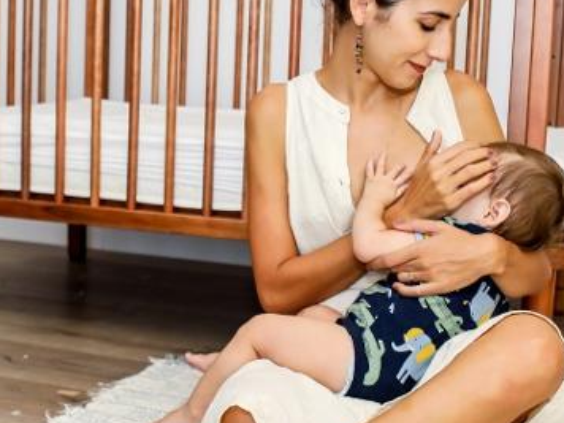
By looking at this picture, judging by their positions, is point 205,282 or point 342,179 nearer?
point 342,179

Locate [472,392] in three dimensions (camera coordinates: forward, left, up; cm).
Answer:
(104, -19, -18)

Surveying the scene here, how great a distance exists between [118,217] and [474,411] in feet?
3.14

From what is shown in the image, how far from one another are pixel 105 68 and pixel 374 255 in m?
1.60

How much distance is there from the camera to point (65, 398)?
1.60 metres

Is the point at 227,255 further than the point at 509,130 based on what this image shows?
Yes

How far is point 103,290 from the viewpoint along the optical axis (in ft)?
7.69

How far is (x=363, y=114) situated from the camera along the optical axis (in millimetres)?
1382

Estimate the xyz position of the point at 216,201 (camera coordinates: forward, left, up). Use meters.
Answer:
(1.79, 0.11, 0.02)

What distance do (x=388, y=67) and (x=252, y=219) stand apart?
27cm

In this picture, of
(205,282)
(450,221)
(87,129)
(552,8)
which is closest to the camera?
(450,221)

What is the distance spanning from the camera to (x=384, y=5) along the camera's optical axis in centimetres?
124

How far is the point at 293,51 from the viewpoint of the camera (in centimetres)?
171

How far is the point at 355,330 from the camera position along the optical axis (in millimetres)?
1192

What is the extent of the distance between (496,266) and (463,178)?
0.36ft

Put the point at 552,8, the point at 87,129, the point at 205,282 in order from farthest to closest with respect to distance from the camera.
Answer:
the point at 205,282, the point at 87,129, the point at 552,8

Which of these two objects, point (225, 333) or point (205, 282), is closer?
point (225, 333)

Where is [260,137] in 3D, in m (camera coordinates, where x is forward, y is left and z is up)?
(1.37, 0.03, 0.10)

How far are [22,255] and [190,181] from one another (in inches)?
41.7

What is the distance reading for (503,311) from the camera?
1309 mm

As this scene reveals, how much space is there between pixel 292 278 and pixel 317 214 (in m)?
0.10

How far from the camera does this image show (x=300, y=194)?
4.49 ft

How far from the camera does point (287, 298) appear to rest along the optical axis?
1.34 metres
